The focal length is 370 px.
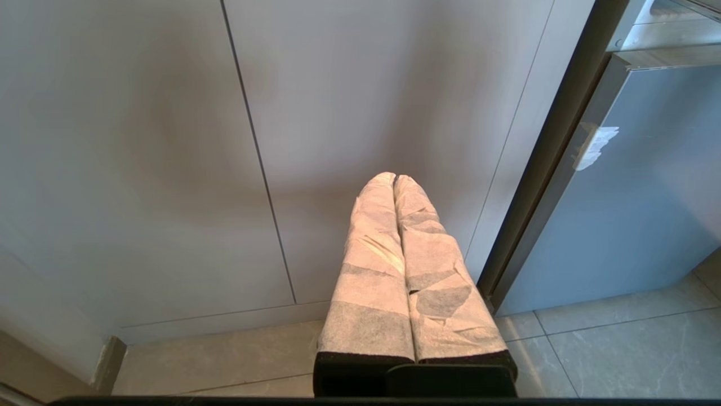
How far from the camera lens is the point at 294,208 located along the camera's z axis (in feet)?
2.359

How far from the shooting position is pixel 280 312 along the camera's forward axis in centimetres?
99.7

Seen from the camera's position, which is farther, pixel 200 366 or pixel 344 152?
pixel 200 366

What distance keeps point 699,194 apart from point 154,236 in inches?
44.62

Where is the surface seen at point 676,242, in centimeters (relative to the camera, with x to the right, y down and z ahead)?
(82.3, 9.8, 93.5)

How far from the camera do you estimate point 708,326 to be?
107.7cm

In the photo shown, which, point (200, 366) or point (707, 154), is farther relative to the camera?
point (200, 366)

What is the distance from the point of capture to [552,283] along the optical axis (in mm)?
983

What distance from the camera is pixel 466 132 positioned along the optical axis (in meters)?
0.661

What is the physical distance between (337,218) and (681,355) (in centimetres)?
106.1

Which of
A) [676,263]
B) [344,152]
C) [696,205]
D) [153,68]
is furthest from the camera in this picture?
[676,263]

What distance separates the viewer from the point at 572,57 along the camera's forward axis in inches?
24.47

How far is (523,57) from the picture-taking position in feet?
1.877

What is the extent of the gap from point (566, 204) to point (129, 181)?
0.802 m

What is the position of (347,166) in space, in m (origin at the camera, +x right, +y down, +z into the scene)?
(-0.015, -0.070, 0.667)

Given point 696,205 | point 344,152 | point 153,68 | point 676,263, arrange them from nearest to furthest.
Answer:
point 153,68 < point 344,152 < point 696,205 < point 676,263

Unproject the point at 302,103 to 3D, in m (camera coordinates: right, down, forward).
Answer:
(-0.080, -0.153, 0.562)

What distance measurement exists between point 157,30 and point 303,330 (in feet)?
2.711

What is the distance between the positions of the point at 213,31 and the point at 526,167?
66.1 centimetres

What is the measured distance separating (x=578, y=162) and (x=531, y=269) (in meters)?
0.345

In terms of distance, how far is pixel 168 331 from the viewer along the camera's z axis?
964 mm

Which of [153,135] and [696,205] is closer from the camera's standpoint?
[153,135]

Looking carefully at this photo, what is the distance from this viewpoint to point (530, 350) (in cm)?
103.8
